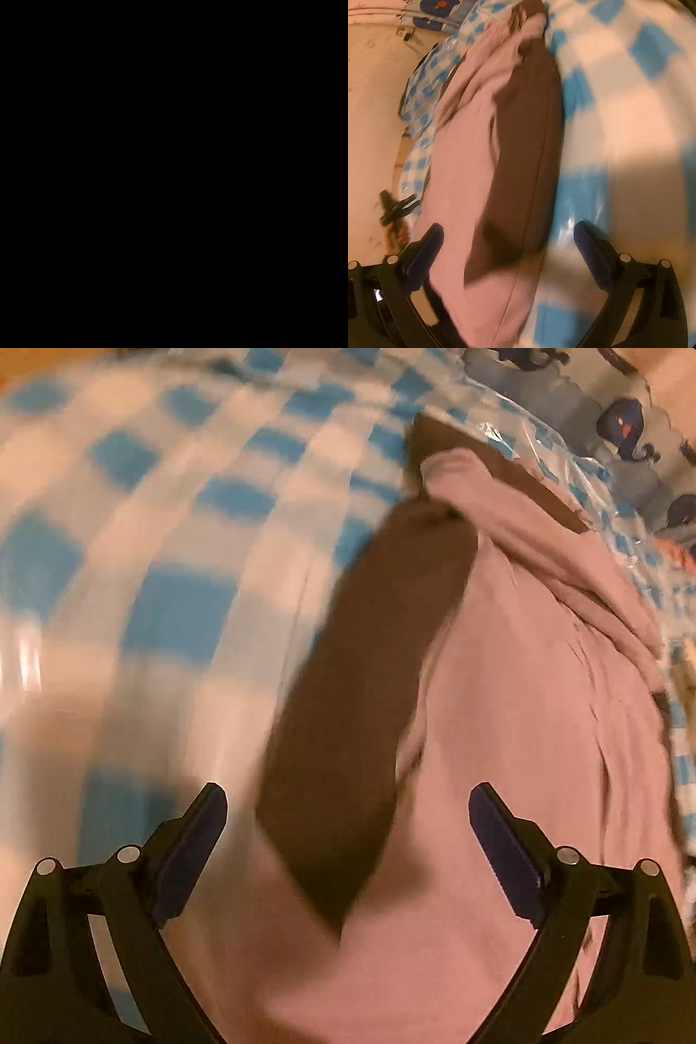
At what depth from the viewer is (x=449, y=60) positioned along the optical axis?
614 millimetres

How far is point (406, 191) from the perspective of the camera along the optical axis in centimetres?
70.5

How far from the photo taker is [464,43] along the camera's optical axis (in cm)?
55.7

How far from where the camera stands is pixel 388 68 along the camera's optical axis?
0.790m

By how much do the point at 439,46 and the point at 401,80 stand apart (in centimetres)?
58.4

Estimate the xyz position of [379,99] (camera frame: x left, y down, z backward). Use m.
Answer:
(1.013, -0.559, -0.764)

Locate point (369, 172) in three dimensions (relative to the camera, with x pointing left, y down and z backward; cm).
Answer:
(97.5, -2.1, -72.3)

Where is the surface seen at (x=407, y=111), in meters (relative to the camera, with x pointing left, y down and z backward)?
(0.672, -0.382, -0.757)

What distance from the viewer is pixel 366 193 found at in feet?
2.301

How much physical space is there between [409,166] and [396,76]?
825 millimetres

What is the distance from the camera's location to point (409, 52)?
0.850 m

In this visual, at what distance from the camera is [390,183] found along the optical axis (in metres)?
0.825

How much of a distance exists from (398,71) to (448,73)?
731mm

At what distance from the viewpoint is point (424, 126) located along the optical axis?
0.769 metres

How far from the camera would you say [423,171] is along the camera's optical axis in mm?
672

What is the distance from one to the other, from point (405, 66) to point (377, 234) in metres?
1.346
